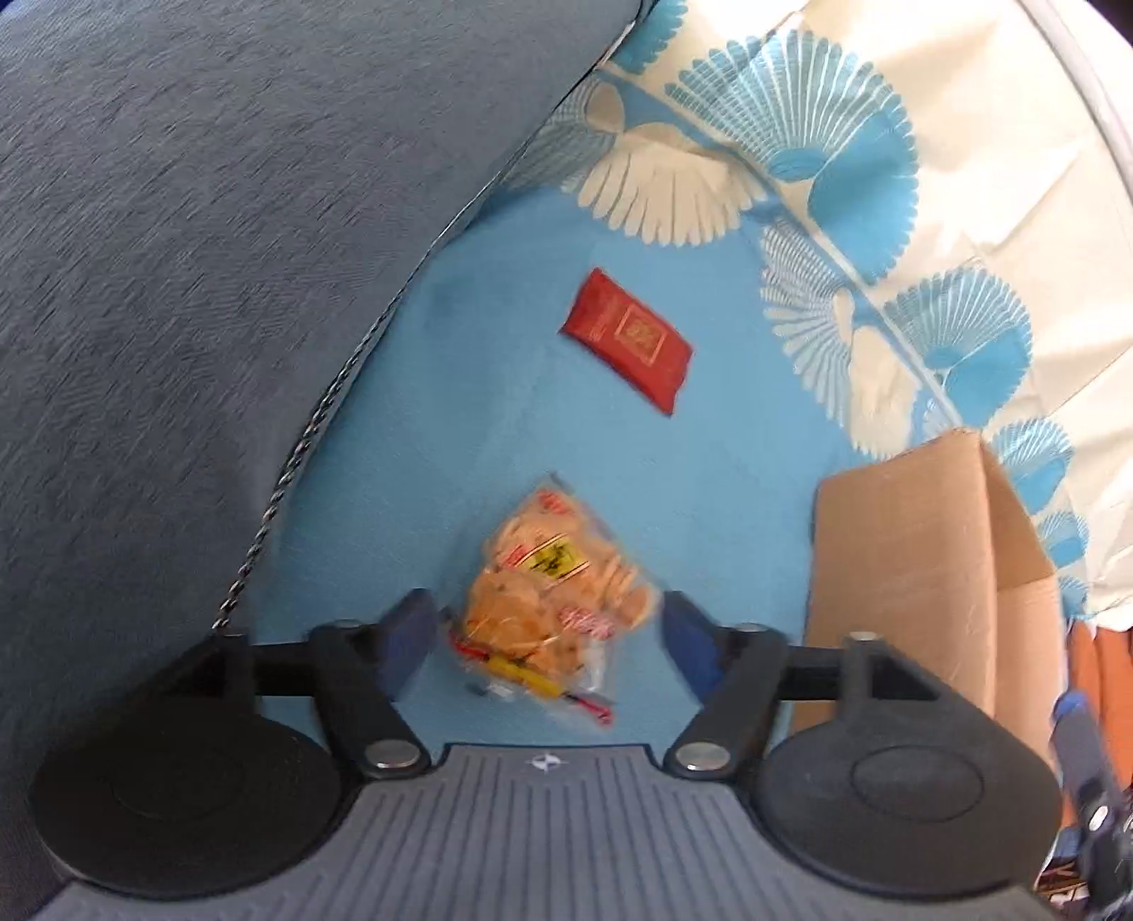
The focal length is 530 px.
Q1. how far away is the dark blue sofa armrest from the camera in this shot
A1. The image puts the dark blue sofa armrest at a depth of 6.1cm.

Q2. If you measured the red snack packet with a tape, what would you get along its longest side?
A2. Along its longest axis, the red snack packet measures 8.1cm.

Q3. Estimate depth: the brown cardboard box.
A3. The brown cardboard box sits 24.8cm from the camera.

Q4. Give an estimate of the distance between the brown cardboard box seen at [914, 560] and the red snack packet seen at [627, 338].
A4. distance from the brown cardboard box to the red snack packet is roughly 21.2cm

